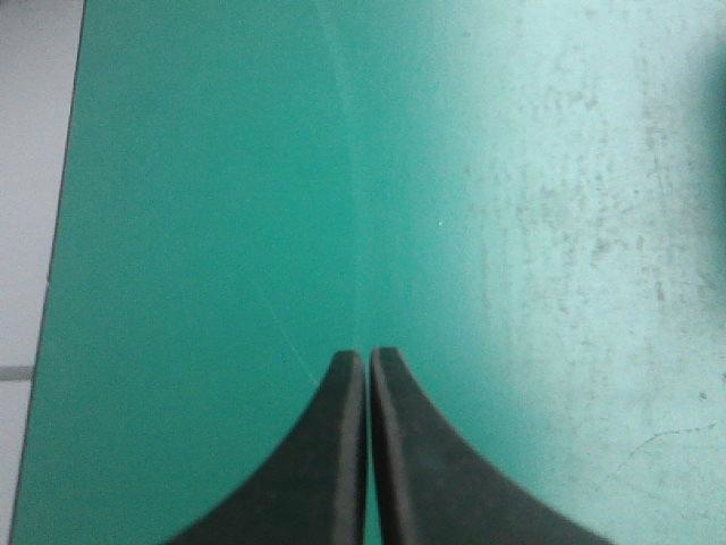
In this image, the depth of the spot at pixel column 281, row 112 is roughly 0.344 m.
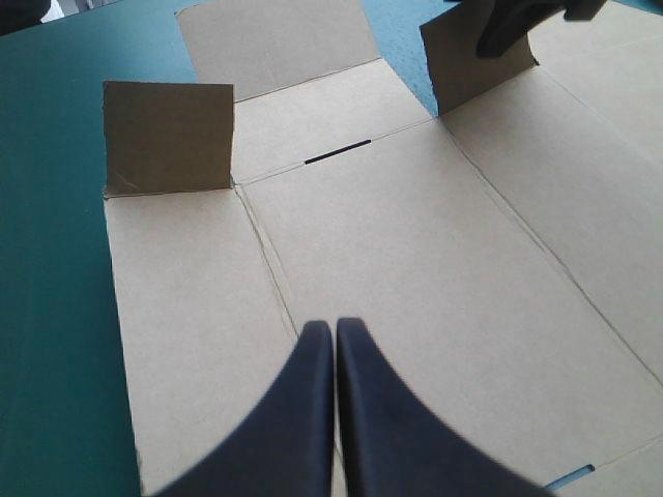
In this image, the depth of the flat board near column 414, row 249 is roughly 0.356 m.
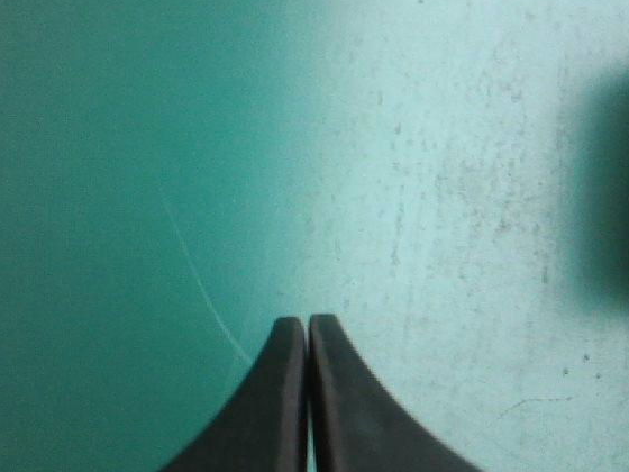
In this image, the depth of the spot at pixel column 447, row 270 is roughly 0.302 m.
